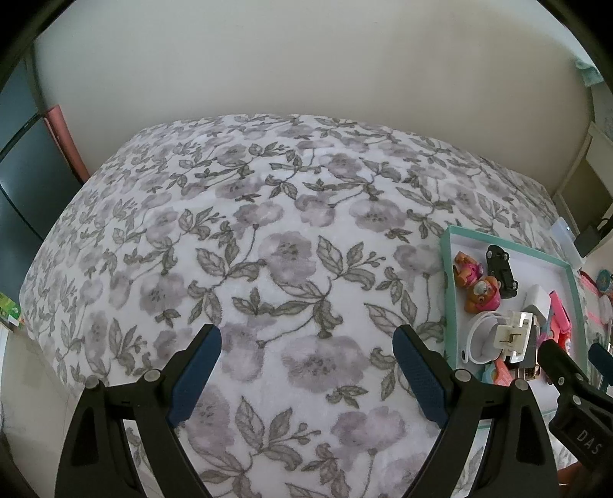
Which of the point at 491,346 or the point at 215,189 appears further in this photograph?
the point at 215,189

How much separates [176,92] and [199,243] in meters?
0.599

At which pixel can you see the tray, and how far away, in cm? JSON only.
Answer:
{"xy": [450, 291], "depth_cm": 21.9}

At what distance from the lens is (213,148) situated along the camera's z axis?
42.7 centimetres

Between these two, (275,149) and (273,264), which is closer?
(273,264)

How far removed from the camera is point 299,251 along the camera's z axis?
0.909 ft

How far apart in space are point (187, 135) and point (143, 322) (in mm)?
487

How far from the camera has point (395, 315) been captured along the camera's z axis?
0.756 feet

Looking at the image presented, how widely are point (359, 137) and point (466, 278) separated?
345 millimetres

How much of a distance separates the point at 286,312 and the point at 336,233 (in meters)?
0.117

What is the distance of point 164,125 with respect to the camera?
565mm

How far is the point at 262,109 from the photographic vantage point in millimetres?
518

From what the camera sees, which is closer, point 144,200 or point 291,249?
point 291,249

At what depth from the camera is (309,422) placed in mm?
179

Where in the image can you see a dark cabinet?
(23, 180)

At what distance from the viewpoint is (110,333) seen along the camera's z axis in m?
0.221

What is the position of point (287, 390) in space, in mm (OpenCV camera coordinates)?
(-17, 118, 196)

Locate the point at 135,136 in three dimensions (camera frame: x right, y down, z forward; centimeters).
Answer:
(-58.6, -43.4, 56.3)

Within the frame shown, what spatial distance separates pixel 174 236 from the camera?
11.79 inches
